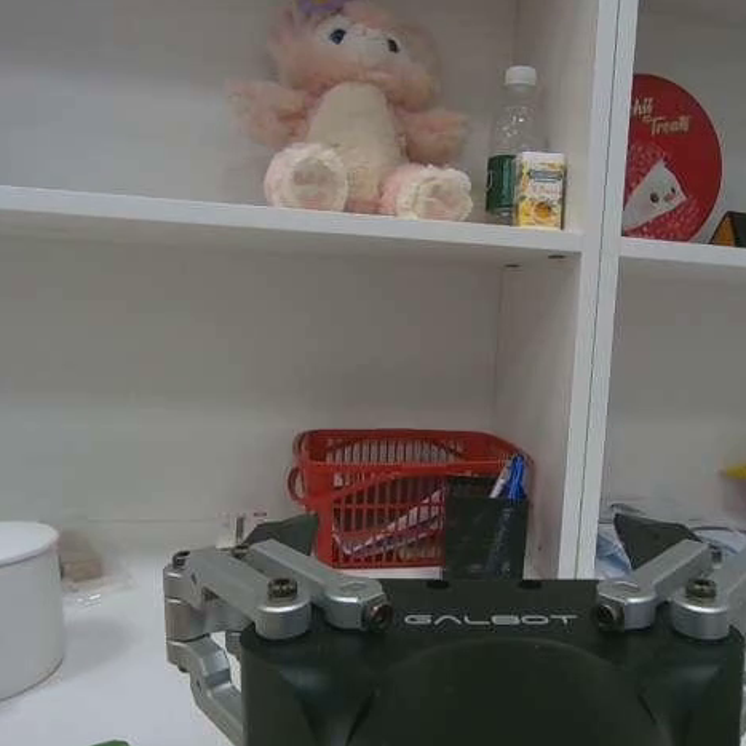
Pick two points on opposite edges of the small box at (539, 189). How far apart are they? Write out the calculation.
True span ≈ 4.6 cm
Opposite edges: (516, 189), (564, 191)
Apparent span = √((564 - 516)² + (191 - 189)²) = 48 px
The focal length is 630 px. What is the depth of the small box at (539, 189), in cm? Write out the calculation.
Depth = focal length × true span / apparent span = 630 × 4.6 / 48 = 60.4 cm
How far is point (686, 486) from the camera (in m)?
0.901
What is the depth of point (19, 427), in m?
0.704
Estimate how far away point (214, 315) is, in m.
0.735
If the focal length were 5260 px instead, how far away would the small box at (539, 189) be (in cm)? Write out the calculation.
Depth = focal length × true span / apparent span = 5260 × 4.6 / 48 = 504.1 cm
